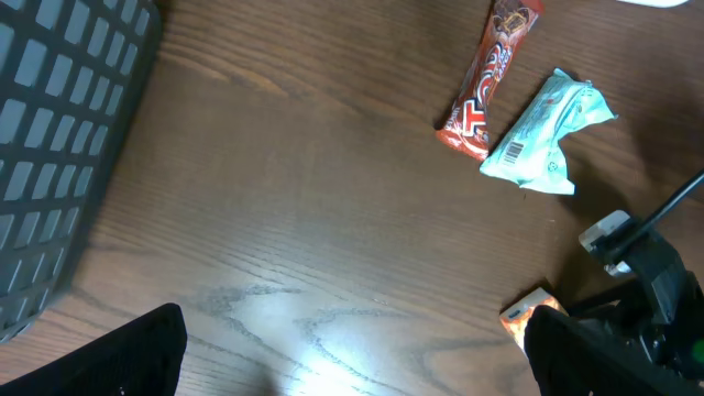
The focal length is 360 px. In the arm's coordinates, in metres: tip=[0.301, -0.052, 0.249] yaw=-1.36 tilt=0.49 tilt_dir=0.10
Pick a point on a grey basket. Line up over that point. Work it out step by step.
Grey basket: pixel (77, 43)
Going straight down, the gripper lands at: (338, 239)
Offset right in the image ≈ -0.177 m
Offset up in the image ≈ 0.138 m
Image right, in the arm's axes = (cos(yaw), sin(yaw)) = (cos(-1.36), sin(-1.36)) = (0.209, -0.978)
Image up, in the arm's axes = (-sin(yaw), cos(yaw)) = (0.978, 0.209)
Move = offset right × image right + offset up × image up = -0.177 × (0.209, -0.978) + 0.138 × (0.978, 0.209) = (0.098, 0.202) m
Goal = tip + move = (0.301, -0.052) + (0.098, 0.202) = (0.399, 0.150) m
Distance to move = √(0.098² + 0.202²) = 0.225 m
Lined up already (within 0.02 m)? 0.225 ≥ 0.02, so no
